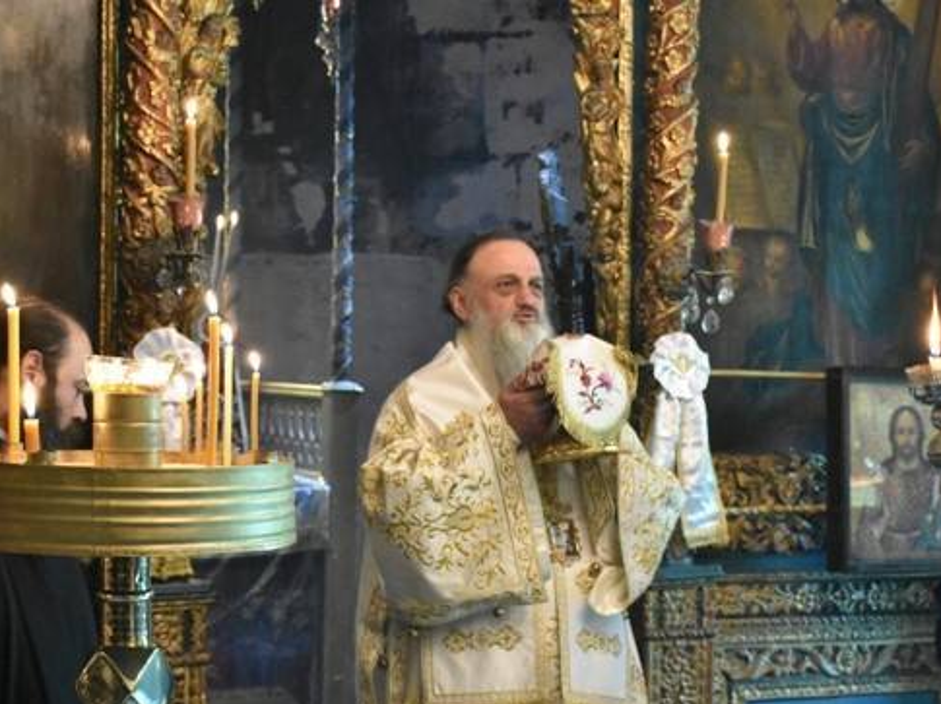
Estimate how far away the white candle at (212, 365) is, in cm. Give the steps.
Edge pixels: (213, 291), (211, 461)
Real size ≈ 18.6 cm
Apparent size = sqrt((213 - 211)^2 + (461 - 291)^2) = 170 px
Focal length ≈ 1750 px
Depth = focal length * real size / apparent size = 1750 * 18.6 / 170 = 191.5 cm
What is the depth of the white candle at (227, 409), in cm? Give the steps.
Edge pixels: (227, 339), (226, 464)
Real size ≈ 14.0 cm
Apparent size = sqrt((227 - 226)^2 + (464 - 339)^2) = 125 px
Depth = focal length * real size / apparent size = 1750 * 14.0 / 125 = 196.0 cm
